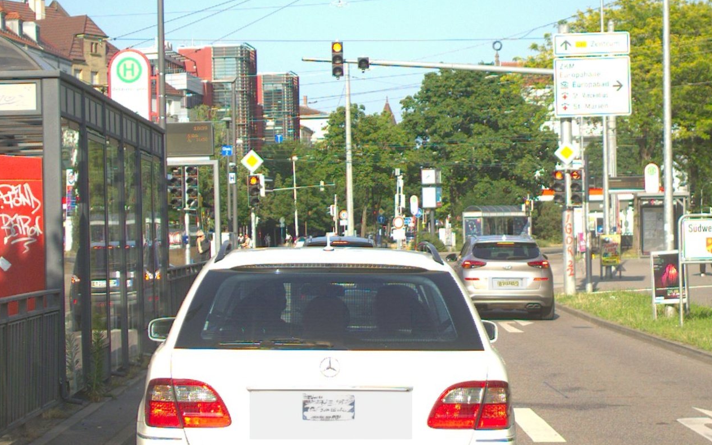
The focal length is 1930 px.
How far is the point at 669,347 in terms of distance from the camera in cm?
2865

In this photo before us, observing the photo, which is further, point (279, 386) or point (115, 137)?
point (115, 137)

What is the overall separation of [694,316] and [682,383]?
1124 cm

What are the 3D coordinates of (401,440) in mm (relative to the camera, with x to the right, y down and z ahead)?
(194, 931, 8326)

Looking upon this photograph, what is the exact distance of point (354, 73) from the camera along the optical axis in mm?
45184

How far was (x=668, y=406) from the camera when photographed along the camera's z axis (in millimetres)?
18015

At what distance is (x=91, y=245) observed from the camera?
51.7ft

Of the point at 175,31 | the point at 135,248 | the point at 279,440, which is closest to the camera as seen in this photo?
the point at 279,440

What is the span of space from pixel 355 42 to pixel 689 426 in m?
29.6

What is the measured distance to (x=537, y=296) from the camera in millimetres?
36329

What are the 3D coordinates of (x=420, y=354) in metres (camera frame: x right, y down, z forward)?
(0.27, 0.56, 8.21)

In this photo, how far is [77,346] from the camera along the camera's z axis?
14707 millimetres

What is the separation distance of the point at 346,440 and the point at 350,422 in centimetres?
8

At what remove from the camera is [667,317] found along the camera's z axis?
34.1 m

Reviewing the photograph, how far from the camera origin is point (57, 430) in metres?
13.7

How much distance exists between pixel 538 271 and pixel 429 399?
28300 millimetres

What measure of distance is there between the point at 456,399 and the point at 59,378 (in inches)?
248

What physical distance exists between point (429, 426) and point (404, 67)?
3737cm

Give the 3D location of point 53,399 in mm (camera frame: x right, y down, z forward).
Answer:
(-2133, 1240, 13630)

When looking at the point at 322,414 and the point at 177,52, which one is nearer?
the point at 322,414

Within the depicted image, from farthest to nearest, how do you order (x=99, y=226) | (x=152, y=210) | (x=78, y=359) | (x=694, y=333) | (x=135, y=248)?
(x=694, y=333)
(x=152, y=210)
(x=135, y=248)
(x=99, y=226)
(x=78, y=359)

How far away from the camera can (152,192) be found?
66.0 feet

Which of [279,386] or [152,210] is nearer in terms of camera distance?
[279,386]
